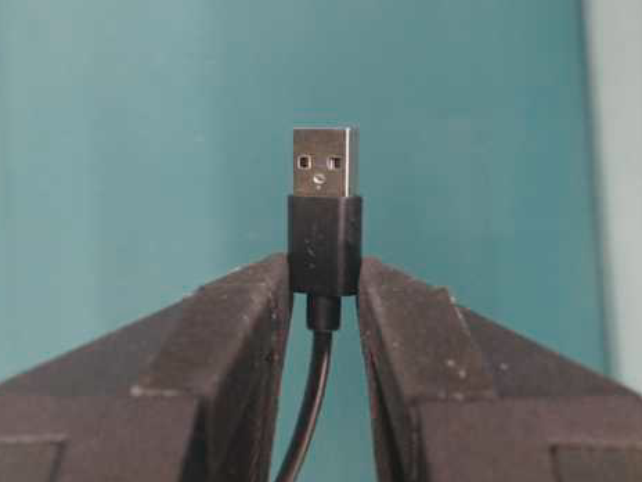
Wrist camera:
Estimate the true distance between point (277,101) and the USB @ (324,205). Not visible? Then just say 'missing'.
approx. 0.200 m
